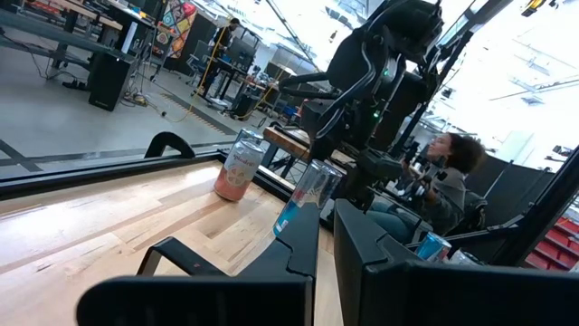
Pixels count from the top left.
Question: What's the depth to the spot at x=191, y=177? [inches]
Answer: 24.6

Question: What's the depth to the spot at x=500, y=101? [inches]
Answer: 179.8

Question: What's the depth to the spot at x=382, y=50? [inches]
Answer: 12.4

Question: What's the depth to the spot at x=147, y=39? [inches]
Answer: 162.0

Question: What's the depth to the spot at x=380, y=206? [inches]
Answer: 77.4

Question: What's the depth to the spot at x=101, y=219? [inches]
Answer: 14.7

